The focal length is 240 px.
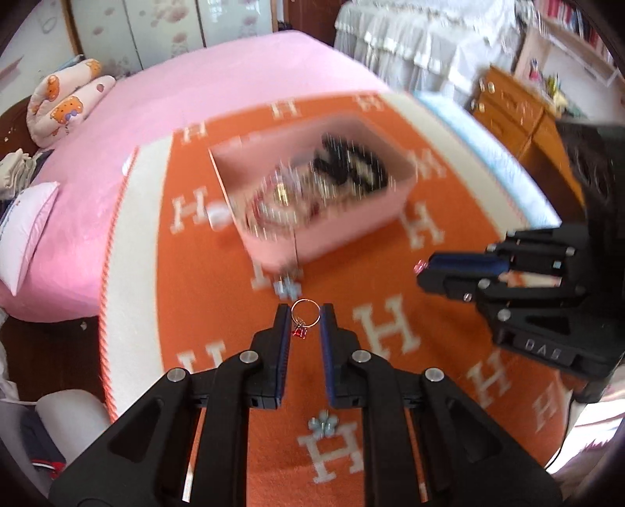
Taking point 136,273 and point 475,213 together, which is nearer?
point 136,273

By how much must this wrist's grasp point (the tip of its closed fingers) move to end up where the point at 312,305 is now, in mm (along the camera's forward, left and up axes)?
(59, -5, -14)

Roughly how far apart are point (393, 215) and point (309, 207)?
8.5 centimetres

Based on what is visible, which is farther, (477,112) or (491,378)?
(477,112)

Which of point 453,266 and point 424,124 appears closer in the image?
point 453,266

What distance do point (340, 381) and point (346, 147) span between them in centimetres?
26.0

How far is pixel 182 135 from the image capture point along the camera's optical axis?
32.5cm

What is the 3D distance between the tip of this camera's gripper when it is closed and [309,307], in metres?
0.06

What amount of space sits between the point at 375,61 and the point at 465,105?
2.427ft

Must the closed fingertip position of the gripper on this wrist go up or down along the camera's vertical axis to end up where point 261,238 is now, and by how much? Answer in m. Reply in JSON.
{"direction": "up", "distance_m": 0.040}

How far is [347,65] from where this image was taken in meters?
0.80

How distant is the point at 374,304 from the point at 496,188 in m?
0.27

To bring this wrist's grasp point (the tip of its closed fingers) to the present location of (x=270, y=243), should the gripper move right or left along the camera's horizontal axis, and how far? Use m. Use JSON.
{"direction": "left", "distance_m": 0.025}

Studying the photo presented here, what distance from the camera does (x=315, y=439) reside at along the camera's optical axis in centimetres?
13.5

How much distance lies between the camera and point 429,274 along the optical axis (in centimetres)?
13.8

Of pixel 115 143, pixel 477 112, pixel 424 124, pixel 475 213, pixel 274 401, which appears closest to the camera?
pixel 274 401

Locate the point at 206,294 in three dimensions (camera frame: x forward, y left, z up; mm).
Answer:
(194, 87, -43)

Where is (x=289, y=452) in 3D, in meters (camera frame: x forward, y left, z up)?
(0.129, 0.012, -0.153)

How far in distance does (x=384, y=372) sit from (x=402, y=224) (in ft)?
0.61

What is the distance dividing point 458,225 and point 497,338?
180 millimetres

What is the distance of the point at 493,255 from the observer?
0.12 m

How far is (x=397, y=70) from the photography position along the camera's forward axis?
1.16m

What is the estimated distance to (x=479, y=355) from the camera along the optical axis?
158 millimetres

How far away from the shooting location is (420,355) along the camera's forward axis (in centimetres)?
16.5

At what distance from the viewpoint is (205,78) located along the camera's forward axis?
80.1 cm

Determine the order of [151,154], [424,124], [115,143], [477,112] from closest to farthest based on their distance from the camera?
[151,154], [424,124], [115,143], [477,112]

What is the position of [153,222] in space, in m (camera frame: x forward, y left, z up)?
(0.236, 0.175, 0.026)
